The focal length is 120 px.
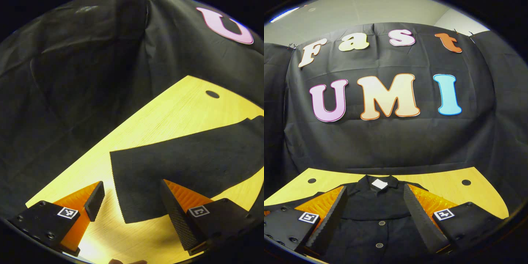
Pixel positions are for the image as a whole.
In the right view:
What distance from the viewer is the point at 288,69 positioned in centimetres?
58.6

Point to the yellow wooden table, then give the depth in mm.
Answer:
(448, 183), 505 mm

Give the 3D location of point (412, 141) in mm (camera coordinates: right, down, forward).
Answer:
(104, 61, 725)

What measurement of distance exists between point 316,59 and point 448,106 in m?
1.01

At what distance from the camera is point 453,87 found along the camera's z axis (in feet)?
2.22

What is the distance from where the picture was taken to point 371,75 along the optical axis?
0.66m

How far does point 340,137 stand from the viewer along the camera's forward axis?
0.71 metres

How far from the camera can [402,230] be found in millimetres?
241

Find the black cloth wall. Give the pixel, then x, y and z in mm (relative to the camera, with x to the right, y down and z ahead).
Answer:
(389, 143), at (-41, 74, 722)

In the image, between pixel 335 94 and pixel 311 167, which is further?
pixel 311 167

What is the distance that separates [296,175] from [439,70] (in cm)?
147.3

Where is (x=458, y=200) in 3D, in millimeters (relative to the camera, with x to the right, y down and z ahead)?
(276, 299, 370)

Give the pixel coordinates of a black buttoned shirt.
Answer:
(374, 209)

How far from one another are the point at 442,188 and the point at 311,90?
3.360 ft

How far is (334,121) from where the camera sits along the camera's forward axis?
27.25 inches

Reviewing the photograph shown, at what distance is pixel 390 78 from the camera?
2.196 feet

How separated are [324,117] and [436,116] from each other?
2.312 feet

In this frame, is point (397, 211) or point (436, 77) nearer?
point (397, 211)

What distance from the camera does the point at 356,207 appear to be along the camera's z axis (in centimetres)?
33.5
